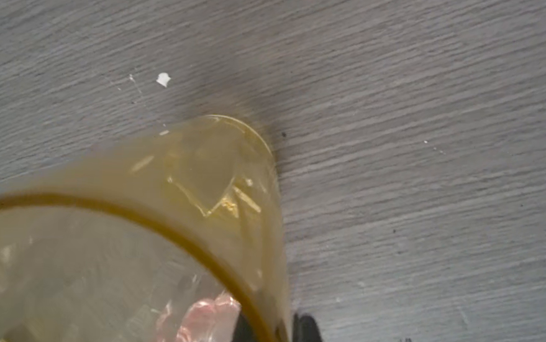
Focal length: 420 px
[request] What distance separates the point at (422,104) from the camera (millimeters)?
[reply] Around 193 mm.
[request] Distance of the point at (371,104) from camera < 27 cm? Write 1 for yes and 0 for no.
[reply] 1
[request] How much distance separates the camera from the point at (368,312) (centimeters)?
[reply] Around 21.8 cm.
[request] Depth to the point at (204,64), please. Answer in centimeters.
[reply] Around 22.1 cm.
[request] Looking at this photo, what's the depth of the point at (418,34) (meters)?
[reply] Around 0.188 m.
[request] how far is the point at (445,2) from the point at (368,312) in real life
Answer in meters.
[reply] Around 0.146 m.
